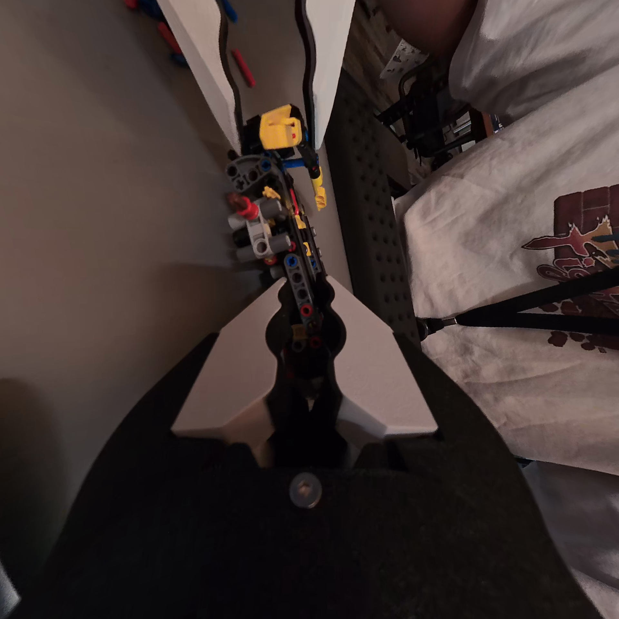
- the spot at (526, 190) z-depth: 0.266 metres
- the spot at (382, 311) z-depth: 0.252 metres
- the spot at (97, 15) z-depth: 0.128 metres
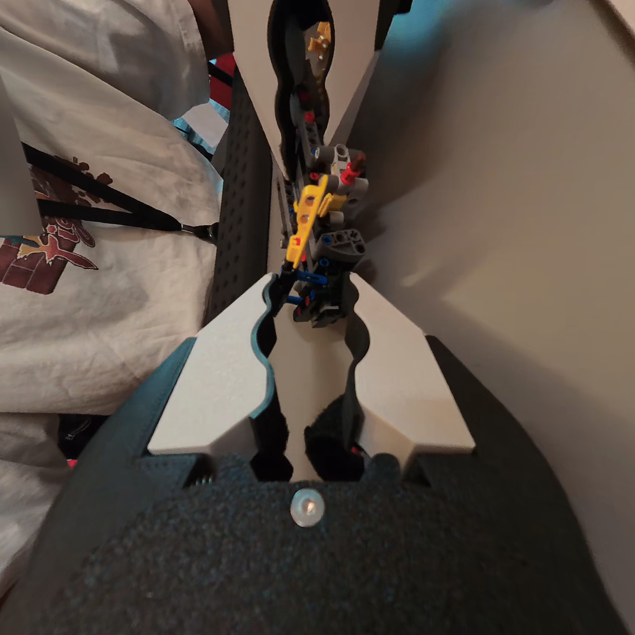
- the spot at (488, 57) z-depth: 0.130 metres
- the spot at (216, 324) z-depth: 0.099 metres
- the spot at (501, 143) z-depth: 0.121 metres
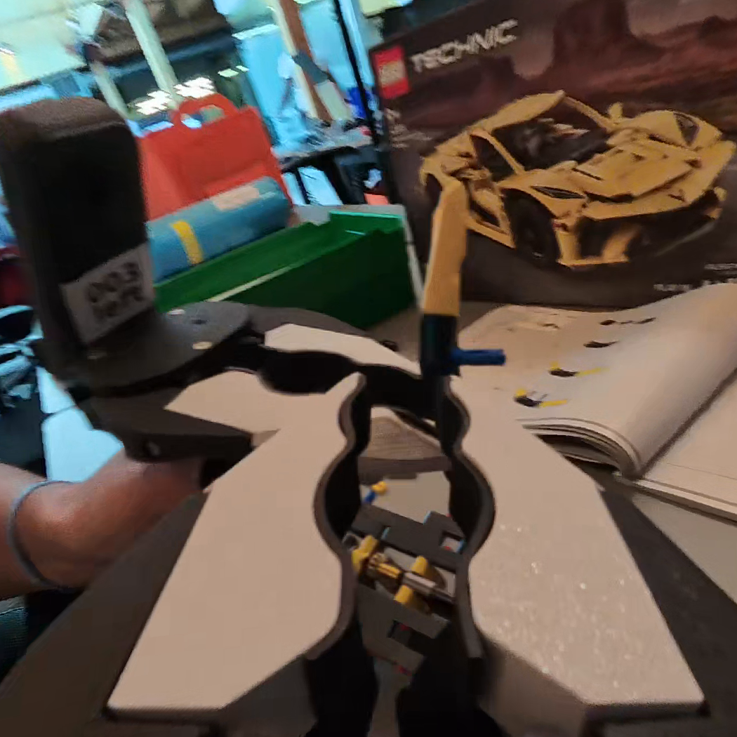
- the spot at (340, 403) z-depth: 0.121 metres
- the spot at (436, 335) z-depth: 0.163 metres
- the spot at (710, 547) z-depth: 0.257 metres
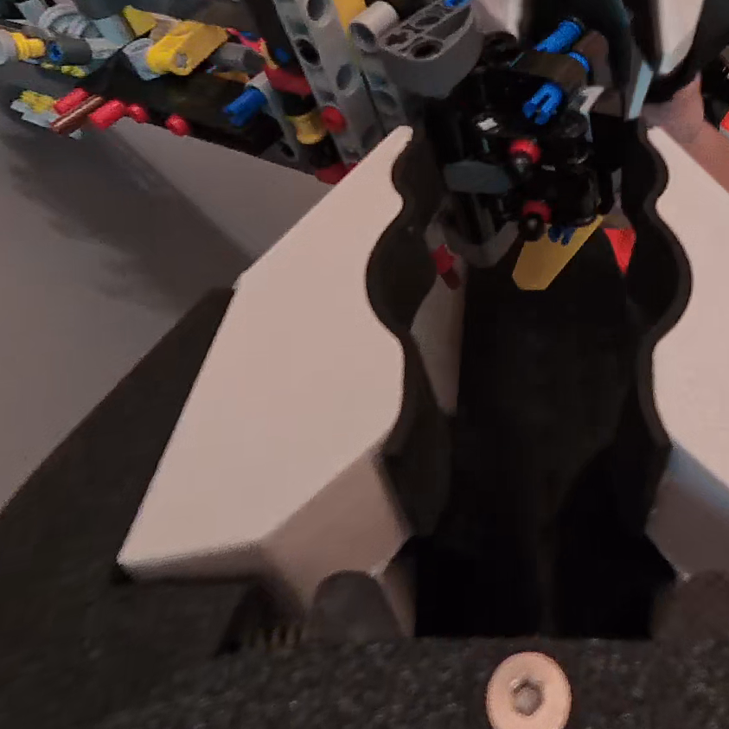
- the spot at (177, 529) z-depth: 0.075 metres
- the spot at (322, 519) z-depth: 0.073 metres
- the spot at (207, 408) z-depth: 0.086 metres
